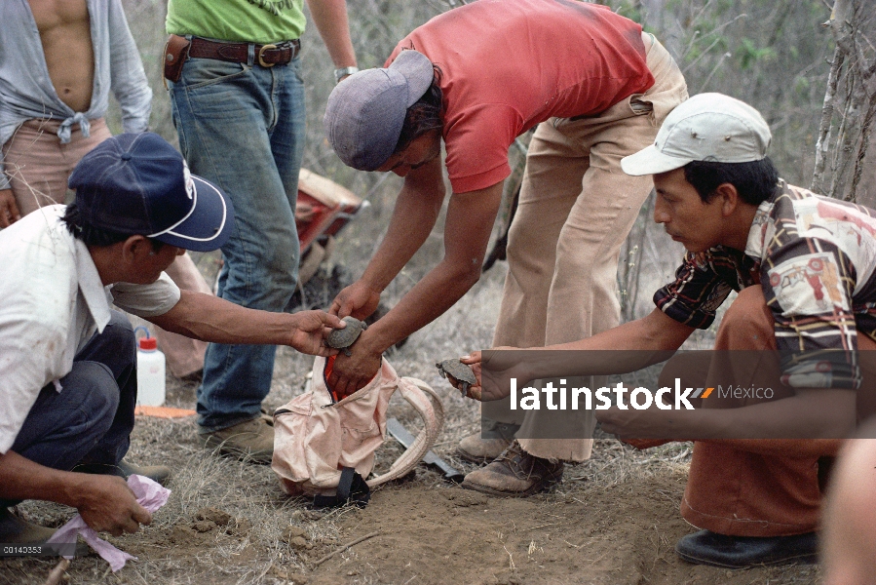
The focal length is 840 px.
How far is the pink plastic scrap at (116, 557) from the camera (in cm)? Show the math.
Edge pixels: (158, 483), (111, 570)
Real span ≈ 27.1 cm
Apparent span = sqrt((158 - 111)^2 + (570 - 483)^2) = 99 px
Distance from the camera = focal length * real span / apparent span = 840 * 27.1 / 99 = 229.9 cm
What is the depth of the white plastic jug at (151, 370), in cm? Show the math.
Edge pixels: (145, 327), (148, 405)
Real span ≈ 36.6 cm
Apparent span = sqrt((148 - 145)^2 + (405 - 327)^2) = 78 px
Distance from the camera = focal length * real span / apparent span = 840 * 36.6 / 78 = 394.2 cm
